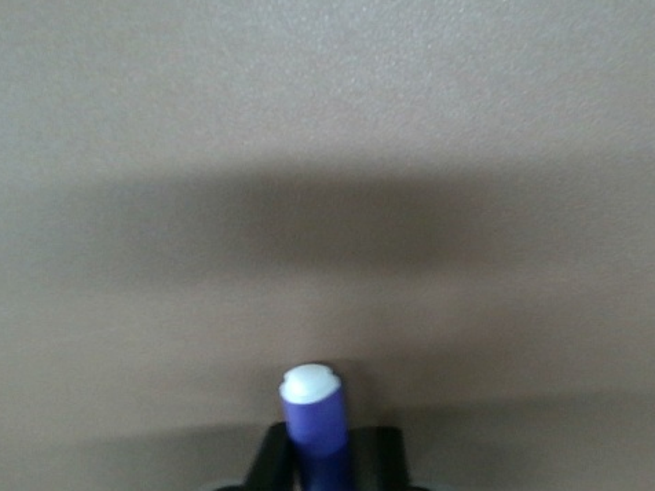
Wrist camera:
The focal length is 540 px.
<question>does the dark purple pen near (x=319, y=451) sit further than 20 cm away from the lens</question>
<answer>no</answer>
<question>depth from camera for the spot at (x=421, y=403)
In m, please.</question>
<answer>roughly 0.141 m</answer>
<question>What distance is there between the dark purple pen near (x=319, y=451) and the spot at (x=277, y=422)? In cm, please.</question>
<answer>roughly 1.8 cm</answer>
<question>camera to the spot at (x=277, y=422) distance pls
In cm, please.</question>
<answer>roughly 14.7 cm</answer>
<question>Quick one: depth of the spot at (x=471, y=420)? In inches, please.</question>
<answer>roughly 5.5 in</answer>
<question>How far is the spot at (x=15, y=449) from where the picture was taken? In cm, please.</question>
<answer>roughly 15.6 cm</answer>
